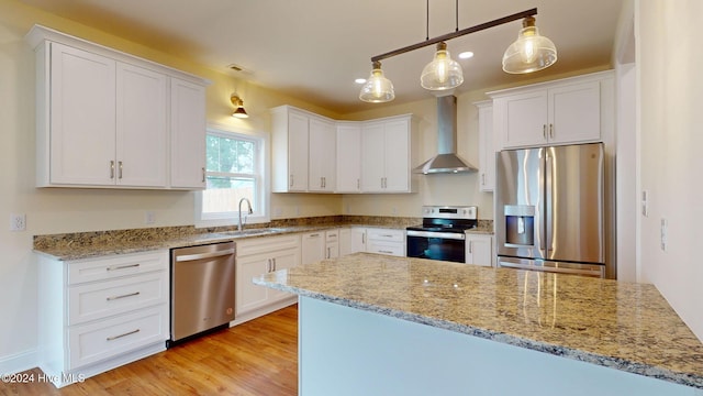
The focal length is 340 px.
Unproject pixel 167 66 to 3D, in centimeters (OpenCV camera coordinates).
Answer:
(-169, -120, 311)

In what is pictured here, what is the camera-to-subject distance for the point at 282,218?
14.9 ft

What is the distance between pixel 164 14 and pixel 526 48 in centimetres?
256

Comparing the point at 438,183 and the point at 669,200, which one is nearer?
the point at 669,200

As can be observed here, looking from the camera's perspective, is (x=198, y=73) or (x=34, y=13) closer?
(x=34, y=13)

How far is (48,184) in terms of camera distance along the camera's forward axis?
2.39 meters

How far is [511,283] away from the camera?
1428 mm

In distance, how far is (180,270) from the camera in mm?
2855

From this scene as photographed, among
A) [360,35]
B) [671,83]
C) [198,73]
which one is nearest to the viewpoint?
[671,83]

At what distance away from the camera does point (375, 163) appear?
16.1 feet

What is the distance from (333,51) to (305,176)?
1.75 meters

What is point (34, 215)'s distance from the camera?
8.27ft

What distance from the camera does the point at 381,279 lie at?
1487 millimetres

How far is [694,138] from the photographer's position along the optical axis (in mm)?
941

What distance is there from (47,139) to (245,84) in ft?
6.93

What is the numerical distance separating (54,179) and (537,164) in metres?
3.91

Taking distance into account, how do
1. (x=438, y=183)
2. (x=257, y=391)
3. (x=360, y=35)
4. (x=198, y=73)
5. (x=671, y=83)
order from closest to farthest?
(x=671, y=83) < (x=257, y=391) < (x=360, y=35) < (x=198, y=73) < (x=438, y=183)

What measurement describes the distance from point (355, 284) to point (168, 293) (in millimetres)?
2120

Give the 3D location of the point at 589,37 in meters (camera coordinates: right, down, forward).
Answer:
(2.08, -1.40, 2.97)

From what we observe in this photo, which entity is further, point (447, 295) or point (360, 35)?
point (360, 35)

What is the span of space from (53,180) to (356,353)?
2.45 meters

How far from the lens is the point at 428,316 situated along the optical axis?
1043 millimetres

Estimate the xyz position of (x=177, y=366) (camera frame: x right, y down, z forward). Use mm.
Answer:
(-1307, 1266, 2547)
